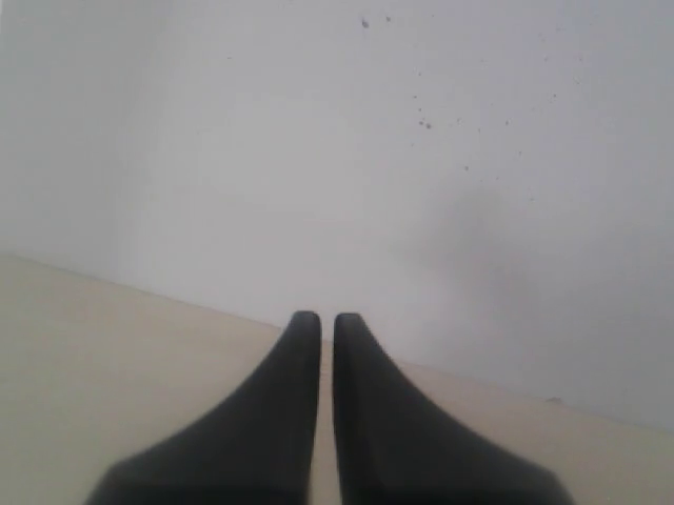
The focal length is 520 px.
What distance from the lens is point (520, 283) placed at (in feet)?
2.05

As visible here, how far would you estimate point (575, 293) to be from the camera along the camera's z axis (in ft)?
2.05

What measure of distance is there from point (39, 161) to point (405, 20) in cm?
44.6

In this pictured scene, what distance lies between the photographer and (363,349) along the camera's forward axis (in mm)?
96

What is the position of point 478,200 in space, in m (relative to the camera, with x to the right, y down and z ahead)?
(0.165, -0.033, 0.595)

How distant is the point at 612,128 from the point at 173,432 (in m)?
0.54

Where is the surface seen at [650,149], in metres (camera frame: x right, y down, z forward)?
(0.346, -0.087, 0.575)

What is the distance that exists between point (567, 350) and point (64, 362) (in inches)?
22.27

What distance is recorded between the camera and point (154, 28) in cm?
56.1

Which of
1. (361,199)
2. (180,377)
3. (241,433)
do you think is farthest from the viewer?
(361,199)

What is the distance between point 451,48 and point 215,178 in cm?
29.8

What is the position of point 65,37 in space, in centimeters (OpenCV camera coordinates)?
(-29.2, -20.8, 56.9)

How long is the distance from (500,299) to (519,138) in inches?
7.65

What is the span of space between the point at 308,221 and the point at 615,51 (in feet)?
1.23

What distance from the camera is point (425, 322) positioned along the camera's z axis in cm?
64.7

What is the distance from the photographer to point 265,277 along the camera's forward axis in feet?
2.10

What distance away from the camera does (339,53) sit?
21.88 inches

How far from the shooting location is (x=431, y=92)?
1.844ft

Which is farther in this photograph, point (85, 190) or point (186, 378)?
point (85, 190)

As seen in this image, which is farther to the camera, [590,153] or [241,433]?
[590,153]

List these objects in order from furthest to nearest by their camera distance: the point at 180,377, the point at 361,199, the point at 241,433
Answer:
the point at 361,199, the point at 180,377, the point at 241,433

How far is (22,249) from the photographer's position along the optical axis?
25.51 inches
